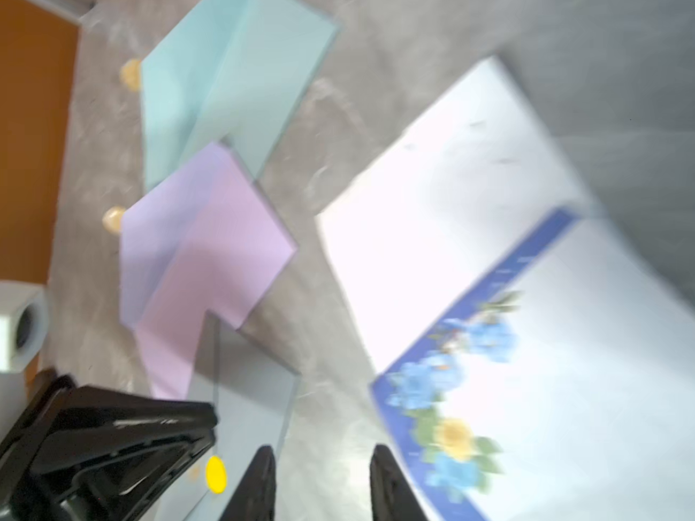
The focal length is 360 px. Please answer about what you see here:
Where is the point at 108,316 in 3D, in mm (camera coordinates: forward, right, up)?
(428, -298, -65)

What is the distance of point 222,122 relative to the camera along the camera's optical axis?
314 millimetres

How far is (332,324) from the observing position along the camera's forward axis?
230 mm

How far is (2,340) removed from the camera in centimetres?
14.5

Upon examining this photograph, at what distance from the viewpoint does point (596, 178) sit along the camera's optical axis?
6.25 inches

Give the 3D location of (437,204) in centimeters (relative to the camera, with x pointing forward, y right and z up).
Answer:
(19.7, 4.7, 2.8)

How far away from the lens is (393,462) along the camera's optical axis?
3.40 inches

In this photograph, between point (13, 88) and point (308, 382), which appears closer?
point (308, 382)

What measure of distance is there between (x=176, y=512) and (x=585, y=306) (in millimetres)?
349

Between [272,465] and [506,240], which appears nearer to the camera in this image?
[272,465]

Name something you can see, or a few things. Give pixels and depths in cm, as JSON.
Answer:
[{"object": "purple envelope", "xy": [208, 258], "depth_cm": 31.1}, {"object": "paper", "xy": [598, 391], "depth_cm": 15.2}]

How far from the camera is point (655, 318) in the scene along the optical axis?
0.145m

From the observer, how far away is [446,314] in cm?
18.9

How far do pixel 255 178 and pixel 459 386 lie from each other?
20.2cm

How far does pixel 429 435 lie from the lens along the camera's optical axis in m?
0.188

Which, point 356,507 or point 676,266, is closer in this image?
point 676,266

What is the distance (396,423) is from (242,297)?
14.9 cm

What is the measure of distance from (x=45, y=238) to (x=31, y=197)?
0.221ft
